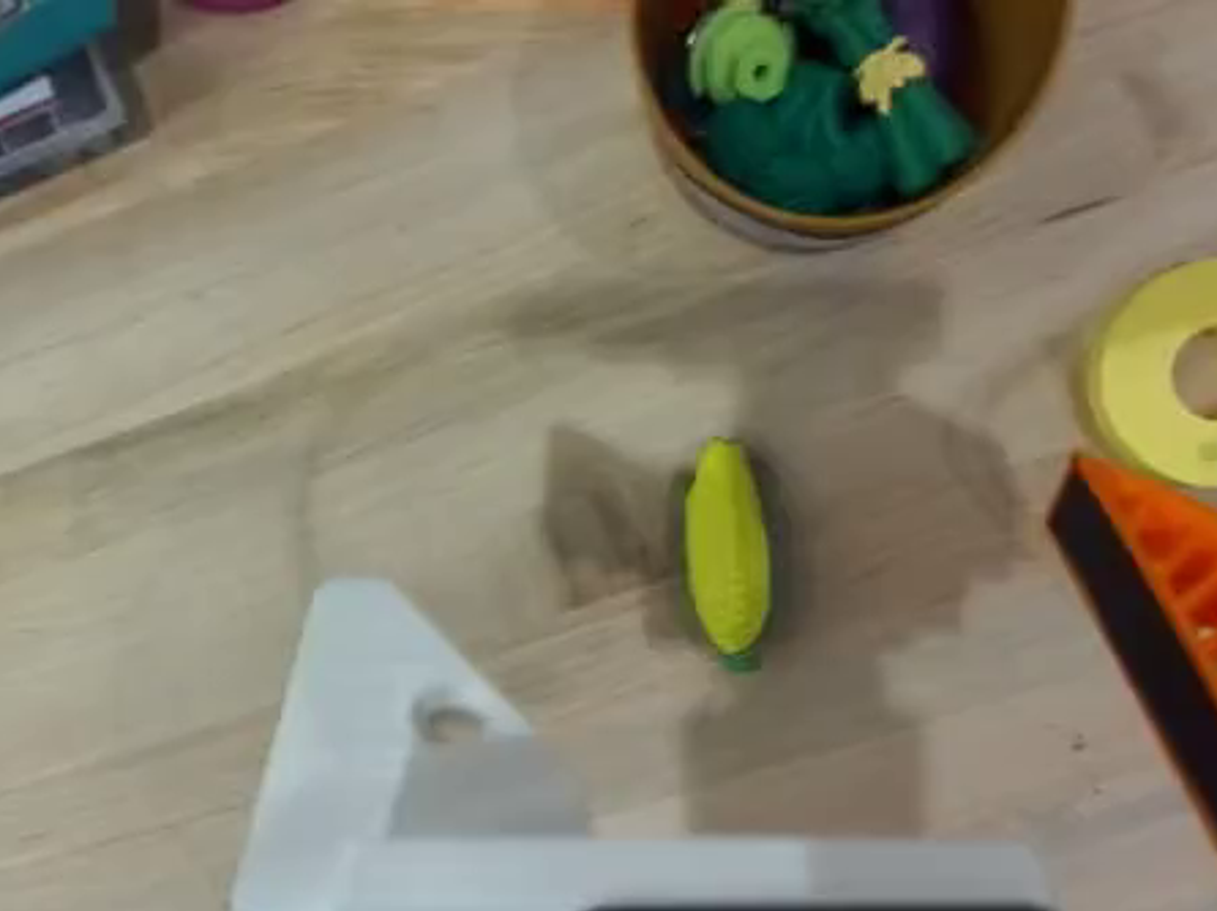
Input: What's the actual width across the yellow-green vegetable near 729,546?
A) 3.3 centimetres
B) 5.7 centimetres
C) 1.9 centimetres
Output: A
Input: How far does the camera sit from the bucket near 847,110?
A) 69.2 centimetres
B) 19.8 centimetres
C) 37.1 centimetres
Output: C
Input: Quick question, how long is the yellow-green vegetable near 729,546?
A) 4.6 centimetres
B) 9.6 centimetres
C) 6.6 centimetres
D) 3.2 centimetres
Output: B
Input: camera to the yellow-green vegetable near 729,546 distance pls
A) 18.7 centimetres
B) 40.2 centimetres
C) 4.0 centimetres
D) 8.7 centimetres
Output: B
